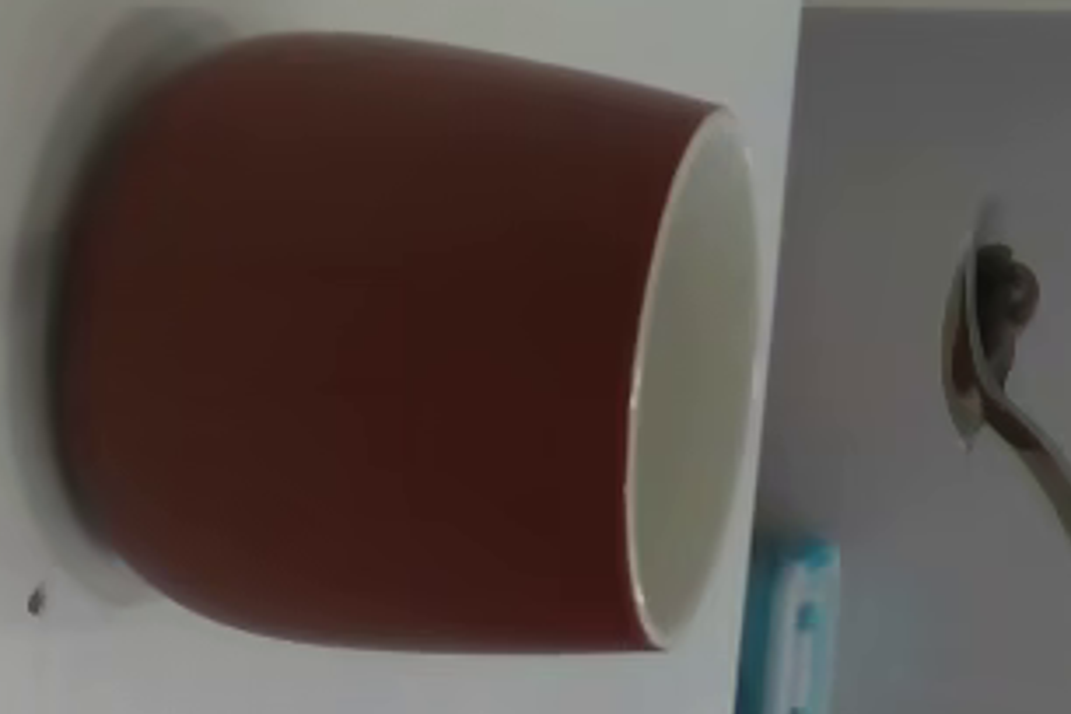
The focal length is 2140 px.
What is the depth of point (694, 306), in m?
0.35
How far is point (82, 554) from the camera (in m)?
0.33
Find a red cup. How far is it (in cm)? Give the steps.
Pixel: (369, 348)
Opposite edges: (370, 650), (439, 48)
Apparent size = sqrt((439 - 370)^2 + (650 - 48)^2) = 606 px
True size: about 8.9 cm
Depth = focal length * true size / apparent size = 2140 * 8.9 / 606 = 31.4 cm
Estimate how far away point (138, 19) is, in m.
0.33
